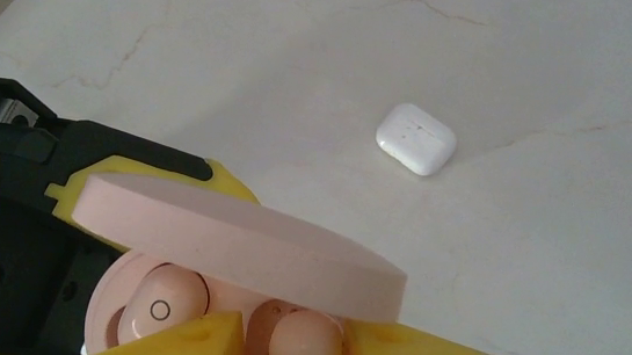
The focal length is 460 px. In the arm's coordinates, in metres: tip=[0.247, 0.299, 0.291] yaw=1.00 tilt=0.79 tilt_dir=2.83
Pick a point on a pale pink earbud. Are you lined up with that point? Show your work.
Pale pink earbud: pixel (171, 296)
Spot straight below the gripper: (293, 332)
Error right in the image: about -0.023 m
Error up in the image: about 0.007 m
Image right, in the arm's axes = (cos(yaw), sin(yaw)) = (cos(1.00), sin(1.00)) = (0.540, 0.841)
Image up, in the arm's axes = (-sin(yaw), cos(yaw)) = (-0.841, 0.540)
Move = error right * image right + error up * image up = -0.023 * (0.540, 0.841) + 0.007 * (-0.841, 0.540) = (-0.018, -0.016) m
Target = tip + move = (0.247, 0.299) + (-0.018, -0.016) = (0.229, 0.283) m
Length of the move = sqrt((-0.018)^2 + (-0.016)^2) = 0.024 m
Lined up (within 0.02 m)? 0.024 >= 0.02, so no
